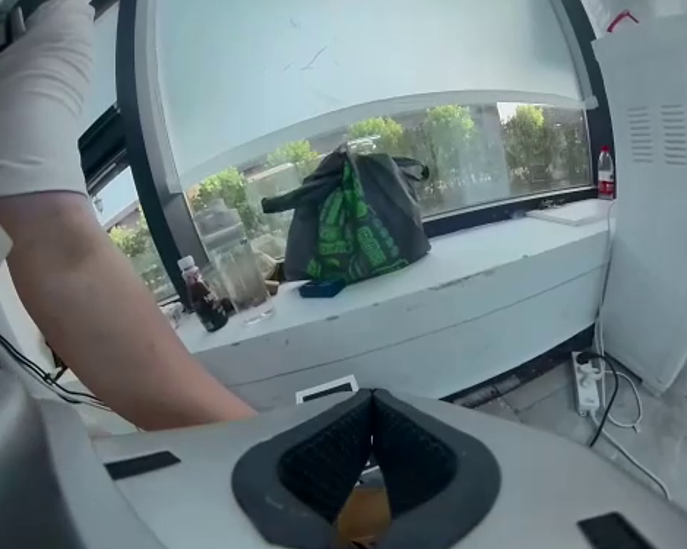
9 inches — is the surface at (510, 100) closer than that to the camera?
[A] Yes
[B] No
B
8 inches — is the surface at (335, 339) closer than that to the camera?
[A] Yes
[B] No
B
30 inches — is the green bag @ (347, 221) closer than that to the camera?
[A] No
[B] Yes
B
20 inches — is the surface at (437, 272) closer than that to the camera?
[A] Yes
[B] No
A
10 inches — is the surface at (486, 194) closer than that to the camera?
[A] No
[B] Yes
A
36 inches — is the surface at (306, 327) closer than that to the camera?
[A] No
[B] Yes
B
